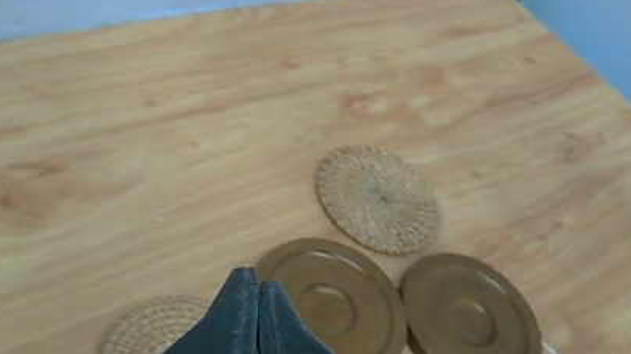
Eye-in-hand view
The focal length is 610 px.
Prompt: If you want to line up with the dark brown coaster at pixel (473, 326), is it a left or a right move?
Response: Right

Prompt: In this wrist-cam shot, is the tan woven coaster at pixel (376, 197) on the left or the right side of the fingers?
Response: Right

Prompt: Going 36 cm along the direction the fingers point: short of the tan woven coaster at pixel (376, 197) still?
Response: No

Prompt: find the forward offset of the dark brown coaster at pixel (473, 326) from the fingertips along the approach axis
[cm]
Response: About 13.7 cm

